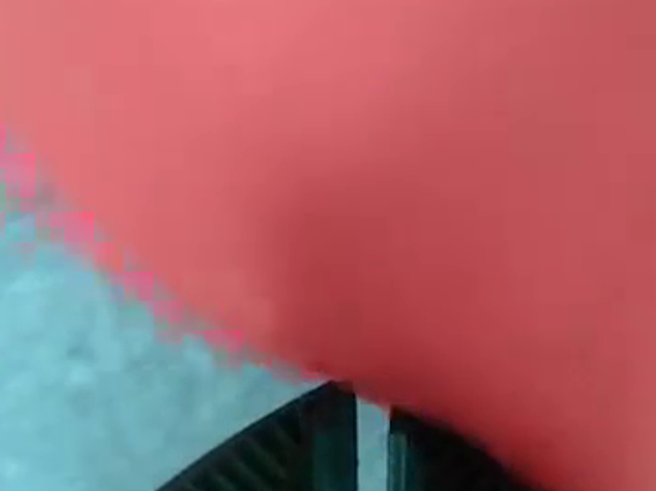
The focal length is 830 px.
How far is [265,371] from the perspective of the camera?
0.568 feet

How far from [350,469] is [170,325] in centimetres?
5.9

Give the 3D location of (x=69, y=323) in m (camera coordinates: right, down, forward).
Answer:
(-0.052, 0.016, 0.175)

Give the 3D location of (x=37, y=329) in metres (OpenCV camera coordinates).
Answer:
(-0.059, 0.017, 0.177)

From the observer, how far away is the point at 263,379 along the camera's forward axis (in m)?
0.17

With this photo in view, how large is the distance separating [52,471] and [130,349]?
1.61 inches

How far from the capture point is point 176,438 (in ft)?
0.60

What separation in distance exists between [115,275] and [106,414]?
35 millimetres

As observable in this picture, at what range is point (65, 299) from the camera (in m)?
0.17

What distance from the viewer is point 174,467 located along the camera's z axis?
188 millimetres

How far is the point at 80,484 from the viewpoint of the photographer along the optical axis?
19.5cm

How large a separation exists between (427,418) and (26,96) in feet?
0.28

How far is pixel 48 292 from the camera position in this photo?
0.566 feet

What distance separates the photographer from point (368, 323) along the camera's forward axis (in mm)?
135

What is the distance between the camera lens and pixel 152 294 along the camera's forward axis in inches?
6.62

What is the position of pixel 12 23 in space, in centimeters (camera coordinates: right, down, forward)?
(-5.1, -3.6, 14.2)
